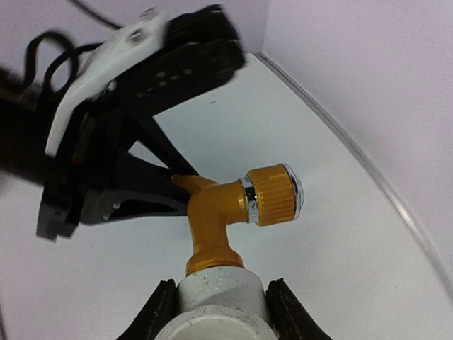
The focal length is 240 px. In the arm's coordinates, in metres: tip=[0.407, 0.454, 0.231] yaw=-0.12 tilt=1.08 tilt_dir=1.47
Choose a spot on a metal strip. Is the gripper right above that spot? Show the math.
Metal strip: at (415, 229)
Where the gripper would land: (226, 292)
Offset right in the picture ≈ 0.323 m
Offset up in the picture ≈ 0.087 m
Picture right, in the arm's axes = (cos(yaw), sin(yaw)) = (cos(-0.12), sin(-0.12)) = (0.993, -0.120)
Picture up, in the arm's axes = (-sin(yaw), cos(yaw)) = (0.120, 0.993)
Move = offset right × picture right + offset up × picture up = 0.323 × (0.993, -0.120) + 0.087 × (0.120, 0.993) = (0.331, 0.048) m
Goal = tip + move = (0.407, 0.454) + (0.331, 0.048) = (0.738, 0.502) m
Distance to move = √(0.331² + 0.048²) = 0.334 m
Lined up (within 0.02 m)? 0.334 ≥ 0.02, so no
